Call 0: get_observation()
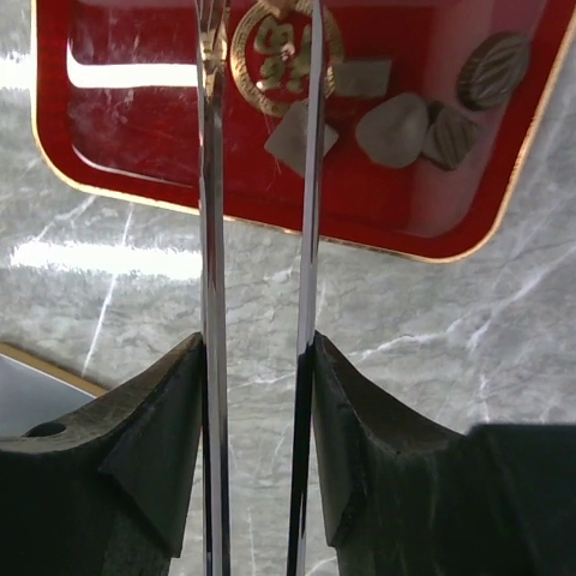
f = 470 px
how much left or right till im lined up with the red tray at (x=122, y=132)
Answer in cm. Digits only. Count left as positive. 7.7
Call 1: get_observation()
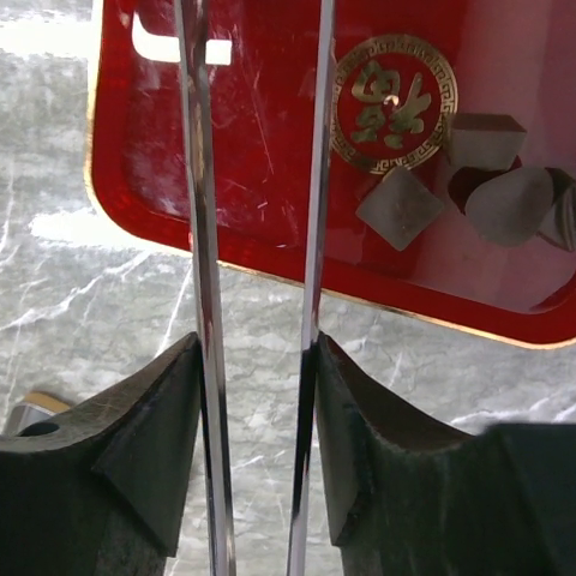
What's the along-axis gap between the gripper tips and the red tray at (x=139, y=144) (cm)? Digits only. 10.4
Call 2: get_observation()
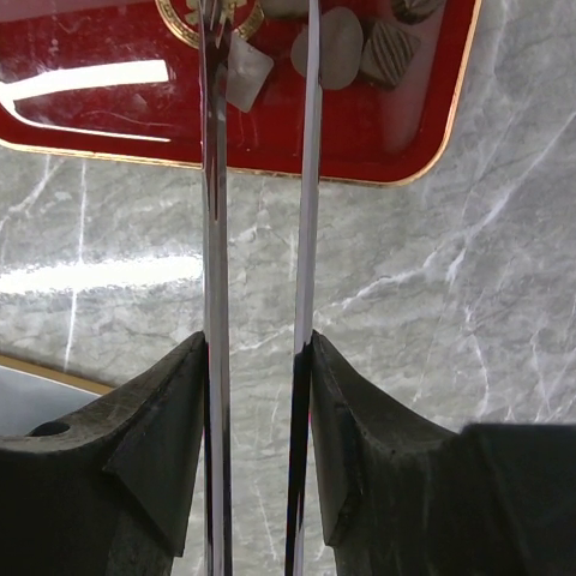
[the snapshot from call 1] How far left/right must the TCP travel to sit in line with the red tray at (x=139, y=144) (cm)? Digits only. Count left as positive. 5.7
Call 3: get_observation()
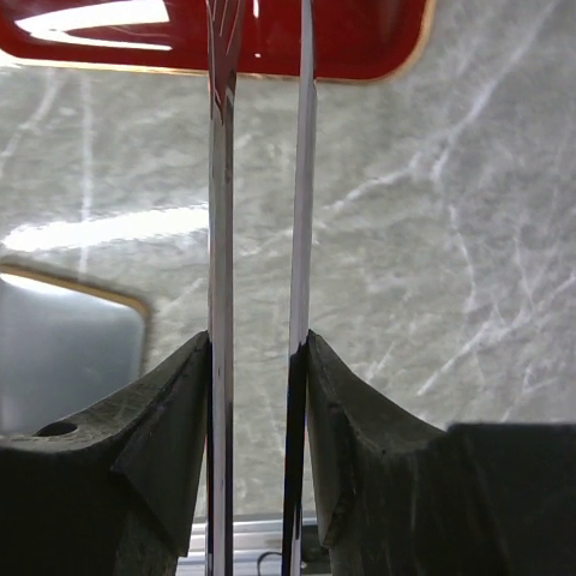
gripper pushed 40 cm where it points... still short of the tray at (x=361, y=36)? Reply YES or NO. NO
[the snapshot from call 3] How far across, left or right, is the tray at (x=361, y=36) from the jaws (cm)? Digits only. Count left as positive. -5.1
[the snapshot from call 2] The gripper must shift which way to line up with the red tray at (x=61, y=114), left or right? left
